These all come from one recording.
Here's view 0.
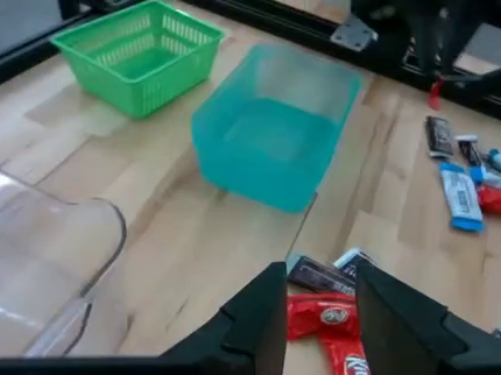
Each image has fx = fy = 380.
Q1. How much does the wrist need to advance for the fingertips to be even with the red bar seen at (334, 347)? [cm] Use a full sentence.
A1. Along the tool axis, the red bar seen at (334, 347) sits beyond the tool tip by 13 centimetres.

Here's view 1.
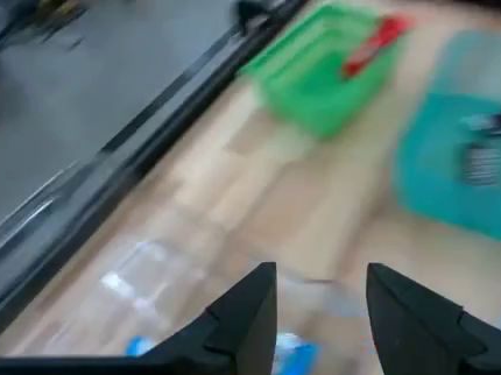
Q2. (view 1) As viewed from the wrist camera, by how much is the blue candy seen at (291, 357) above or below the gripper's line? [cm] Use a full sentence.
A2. In the eye-in-hand camera, the up/down gap between the gripper's aim and the blue candy seen at (291, 357) is 13 centimetres down.

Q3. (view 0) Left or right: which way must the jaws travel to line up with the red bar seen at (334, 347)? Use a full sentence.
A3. For alignment with the red bar seen at (334, 347), the direction of travel is right.

